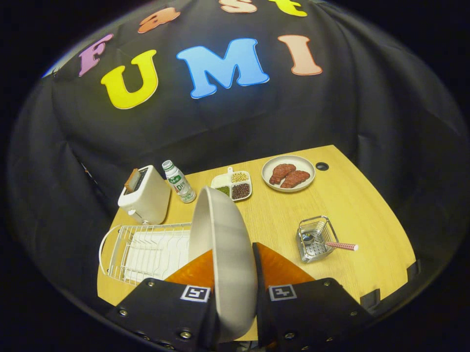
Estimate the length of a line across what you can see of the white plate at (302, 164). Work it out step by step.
Physical span ~ 21.3 cm
Opposite edges: (262, 173), (315, 173)
Span in pixels = 315 - 262 = 53 px
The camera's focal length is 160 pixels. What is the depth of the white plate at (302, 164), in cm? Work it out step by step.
Depth = focal length * physical span / span in pixels = 160 * 21.3 / 53 = 64.3 cm
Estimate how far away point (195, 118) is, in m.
0.637
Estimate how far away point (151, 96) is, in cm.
51.8
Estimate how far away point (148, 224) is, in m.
0.499
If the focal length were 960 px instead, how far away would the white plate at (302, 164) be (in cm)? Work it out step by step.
Depth = focal length * physical span / span in pixels = 960 * 21.3 / 53 = 385.8 cm
